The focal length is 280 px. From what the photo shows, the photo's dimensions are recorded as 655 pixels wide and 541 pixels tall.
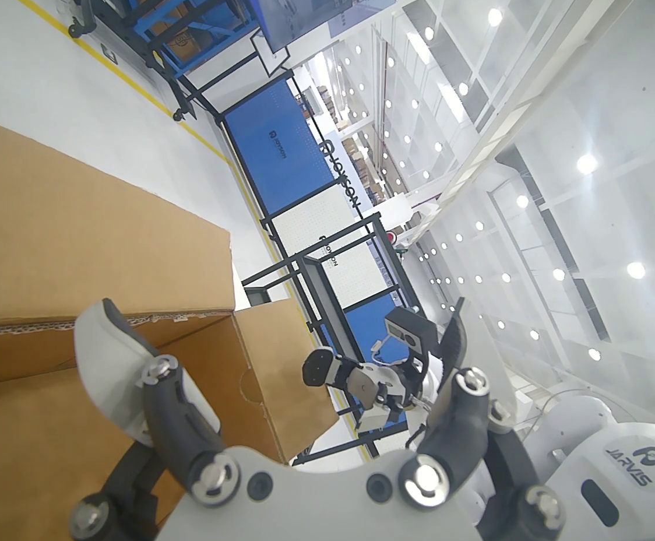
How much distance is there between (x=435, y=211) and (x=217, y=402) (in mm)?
6370

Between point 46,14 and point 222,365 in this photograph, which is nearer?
point 222,365

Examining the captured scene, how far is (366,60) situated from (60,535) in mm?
6205

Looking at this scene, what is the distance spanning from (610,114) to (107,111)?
17.052 ft

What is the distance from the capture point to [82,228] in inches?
7.78

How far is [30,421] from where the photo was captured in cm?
23.4

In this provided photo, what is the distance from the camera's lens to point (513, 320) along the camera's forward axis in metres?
5.900

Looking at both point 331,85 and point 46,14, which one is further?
point 331,85

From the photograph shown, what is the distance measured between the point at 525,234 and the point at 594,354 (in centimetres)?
235.4

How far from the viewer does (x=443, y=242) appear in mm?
6476

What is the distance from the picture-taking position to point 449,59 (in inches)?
171.05

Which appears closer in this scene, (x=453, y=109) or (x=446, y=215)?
(x=453, y=109)

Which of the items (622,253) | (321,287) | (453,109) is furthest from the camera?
(453,109)

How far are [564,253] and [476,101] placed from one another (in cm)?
281.9

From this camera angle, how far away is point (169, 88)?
2.531 m

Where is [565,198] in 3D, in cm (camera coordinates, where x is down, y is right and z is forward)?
(-110.6, 363.5, 422.1)

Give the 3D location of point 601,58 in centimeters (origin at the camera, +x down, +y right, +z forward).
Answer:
(-254.8, 327.9, 315.7)

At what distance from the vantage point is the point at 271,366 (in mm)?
419

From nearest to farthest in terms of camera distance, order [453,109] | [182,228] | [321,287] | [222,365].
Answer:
[182,228]
[222,365]
[321,287]
[453,109]

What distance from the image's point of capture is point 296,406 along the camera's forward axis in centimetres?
43.0

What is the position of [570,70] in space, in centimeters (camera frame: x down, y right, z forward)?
(-261.1, 316.2, 353.9)

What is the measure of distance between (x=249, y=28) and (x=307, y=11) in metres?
0.567

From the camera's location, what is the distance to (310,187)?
324.0 cm
